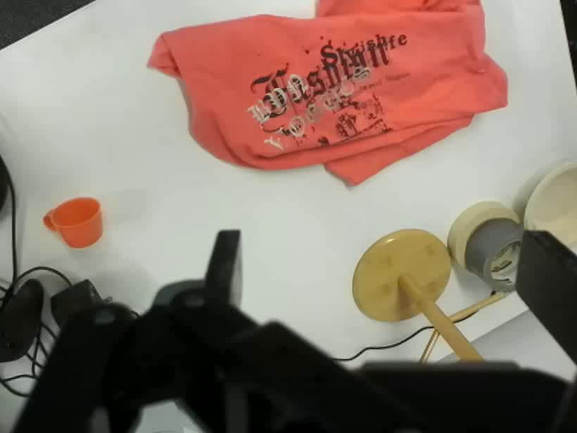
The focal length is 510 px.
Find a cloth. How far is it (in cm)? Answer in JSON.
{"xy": [332, 88], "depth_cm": 65.6}
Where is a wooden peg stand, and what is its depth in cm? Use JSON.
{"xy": [402, 275], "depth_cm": 79.7}
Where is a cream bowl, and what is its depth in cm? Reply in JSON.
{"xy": [571, 201], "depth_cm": 80.2}
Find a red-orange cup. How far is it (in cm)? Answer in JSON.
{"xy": [77, 222], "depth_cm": 62.9}
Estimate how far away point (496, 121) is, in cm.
75.6
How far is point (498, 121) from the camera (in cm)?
75.6
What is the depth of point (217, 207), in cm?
70.2
